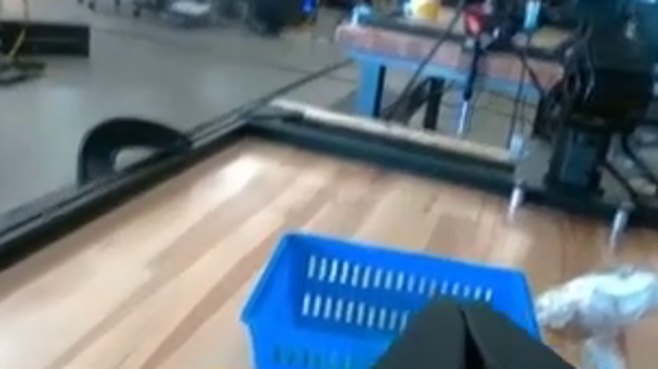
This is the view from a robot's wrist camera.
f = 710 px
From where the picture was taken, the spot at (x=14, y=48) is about 414.4 cm away.
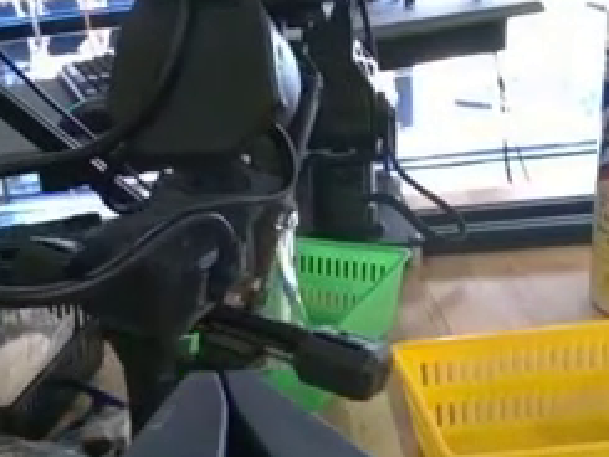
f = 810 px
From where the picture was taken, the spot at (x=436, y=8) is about 118.8 cm away.
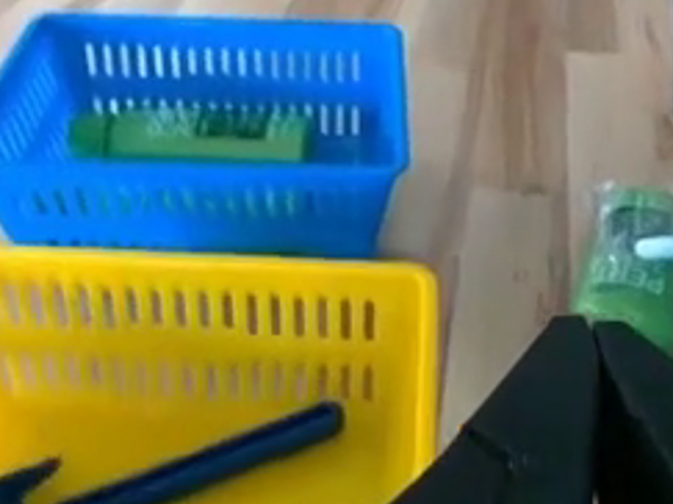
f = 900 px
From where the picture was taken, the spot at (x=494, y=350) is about 33.0 cm away.
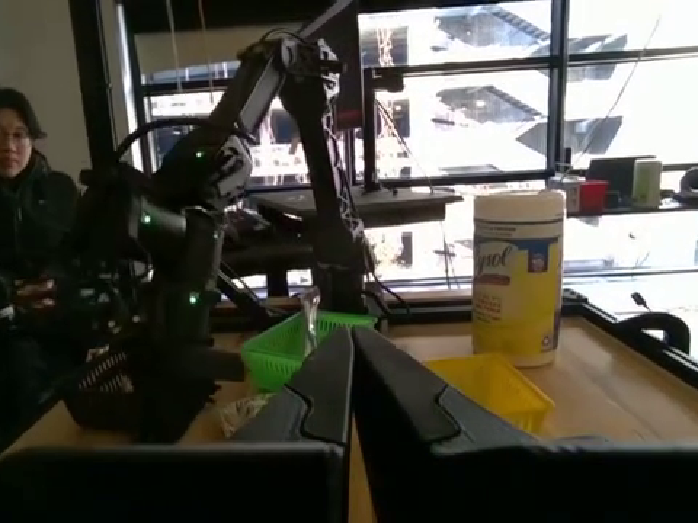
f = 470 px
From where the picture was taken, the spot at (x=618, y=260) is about 331.5 cm away.
